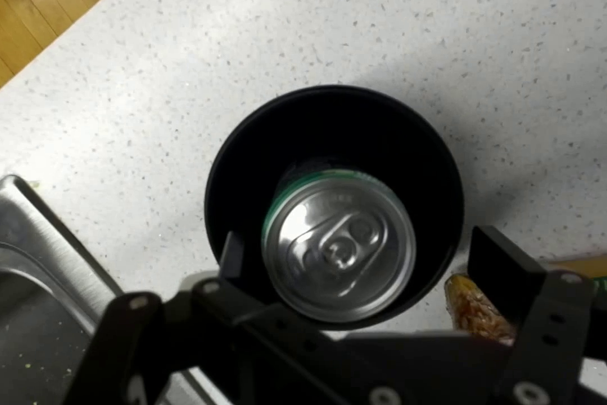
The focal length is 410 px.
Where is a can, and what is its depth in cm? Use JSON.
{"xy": [337, 229], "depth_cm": 15.5}
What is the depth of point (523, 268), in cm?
12.7
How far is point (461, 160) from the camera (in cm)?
23.7
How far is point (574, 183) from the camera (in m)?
0.23
